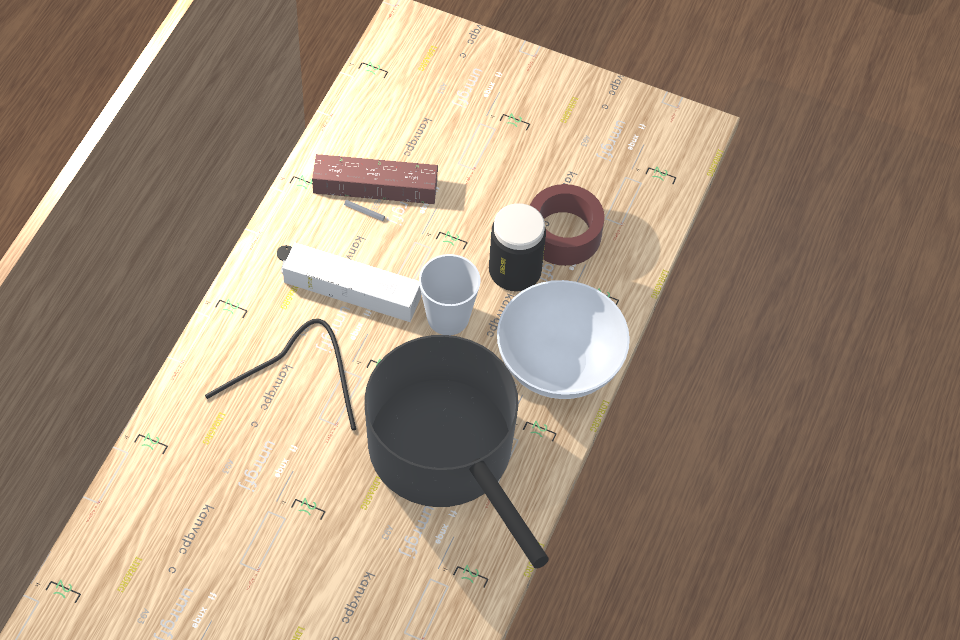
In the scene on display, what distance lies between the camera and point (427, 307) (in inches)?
103.09

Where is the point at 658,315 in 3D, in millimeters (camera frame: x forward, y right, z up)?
(3729, 347, 9)

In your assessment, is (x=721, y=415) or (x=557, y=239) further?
(x=721, y=415)

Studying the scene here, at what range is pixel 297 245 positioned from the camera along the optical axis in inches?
105.95

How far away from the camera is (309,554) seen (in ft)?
8.174

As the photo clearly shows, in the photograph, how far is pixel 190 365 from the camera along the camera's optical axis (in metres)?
2.631

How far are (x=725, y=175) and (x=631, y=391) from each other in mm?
550

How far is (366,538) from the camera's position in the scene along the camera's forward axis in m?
2.506

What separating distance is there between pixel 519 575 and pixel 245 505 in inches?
14.66

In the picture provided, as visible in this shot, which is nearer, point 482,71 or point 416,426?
point 416,426

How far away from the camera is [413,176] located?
9.060 ft

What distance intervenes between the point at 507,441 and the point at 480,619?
0.230 meters

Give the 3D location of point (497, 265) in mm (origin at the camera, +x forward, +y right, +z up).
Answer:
(2669, 24, 76)

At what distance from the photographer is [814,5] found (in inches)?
163.46

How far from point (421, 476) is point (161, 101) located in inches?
27.56

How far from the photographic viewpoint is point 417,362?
257.9 cm

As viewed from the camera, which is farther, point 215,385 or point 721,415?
point 721,415
